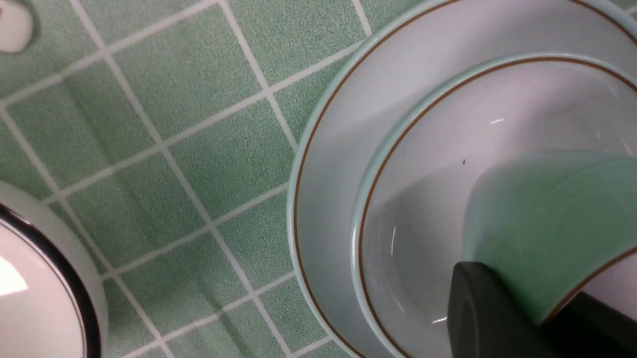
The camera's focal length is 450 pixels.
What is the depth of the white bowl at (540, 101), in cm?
18.8
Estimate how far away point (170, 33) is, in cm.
17.0
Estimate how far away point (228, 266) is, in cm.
20.1
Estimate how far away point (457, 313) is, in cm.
11.0
